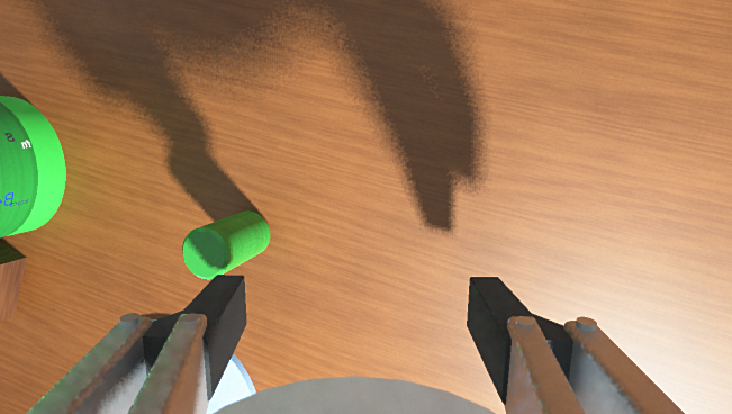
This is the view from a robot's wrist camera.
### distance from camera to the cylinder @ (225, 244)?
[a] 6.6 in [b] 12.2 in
a

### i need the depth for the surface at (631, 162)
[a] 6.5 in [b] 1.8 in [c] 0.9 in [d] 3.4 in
a

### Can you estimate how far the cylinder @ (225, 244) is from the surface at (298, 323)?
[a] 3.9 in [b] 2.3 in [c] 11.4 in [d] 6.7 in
b

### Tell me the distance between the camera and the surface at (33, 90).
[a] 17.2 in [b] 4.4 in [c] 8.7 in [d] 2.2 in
c

